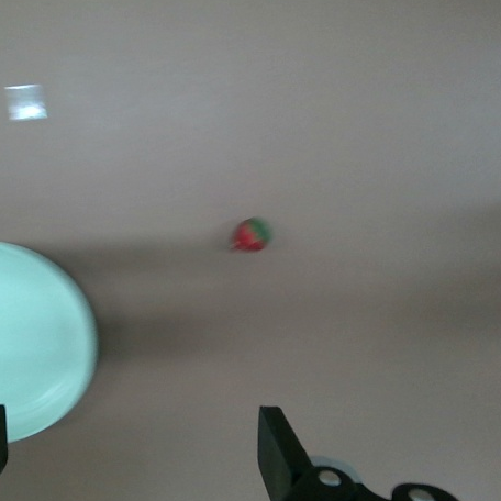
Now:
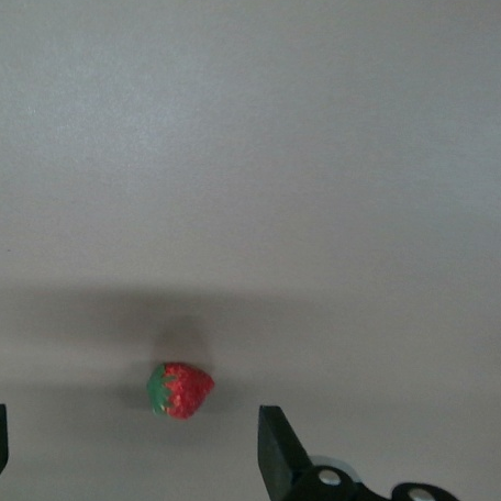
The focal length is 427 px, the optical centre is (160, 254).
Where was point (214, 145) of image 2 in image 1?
[336, 268]
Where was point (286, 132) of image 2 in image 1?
[373, 256]
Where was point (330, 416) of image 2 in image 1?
[405, 402]
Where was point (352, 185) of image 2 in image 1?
[410, 279]
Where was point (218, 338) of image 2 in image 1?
[342, 369]
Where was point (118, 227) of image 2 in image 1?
[286, 318]
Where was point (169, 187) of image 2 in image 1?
[313, 294]
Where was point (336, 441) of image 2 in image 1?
[409, 415]
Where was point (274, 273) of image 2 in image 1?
[370, 330]
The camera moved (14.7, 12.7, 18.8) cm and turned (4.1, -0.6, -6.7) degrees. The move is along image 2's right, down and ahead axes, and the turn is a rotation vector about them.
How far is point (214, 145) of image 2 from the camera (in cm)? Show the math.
Same point in image 1: (336, 268)
Lens distortion: small
Corrected for the turn = (336, 268) rotated by (-4.1, 0.6, 6.7) degrees = (338, 320)
Disparity in y = 320 − 145 = 175 px
Pixels from centre = 320 − 254 = 66 px
Depth = (focal length × move down − pixels from centre × move ahead) ÷ disparity = (427 × 12.7 − 66 × 18.8) ÷ 175 = (5422.9 − 1240.8) ÷ 175 = 4182.1 ÷ 175 = 23.9 cm
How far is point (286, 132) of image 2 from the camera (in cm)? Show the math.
Same point in image 1: (373, 256)
Lens distortion: small
Corrected for the turn = (373, 256) rotated by (-4.1, 0.6, 6.7) degrees = (376, 312)
Disparity in y = 312 − 132 = 180 px
Pixels from centre = 312 − 254 = 58 px
Depth = (focal length × move down − pixels from centre × move ahead) ÷ disparity = (427 × 12.7 − 58 × 18.8) ÷ 180 = (5422.9 − 1090.4) ÷ 180 = 4332.5 ÷ 180 = 24.1 cm
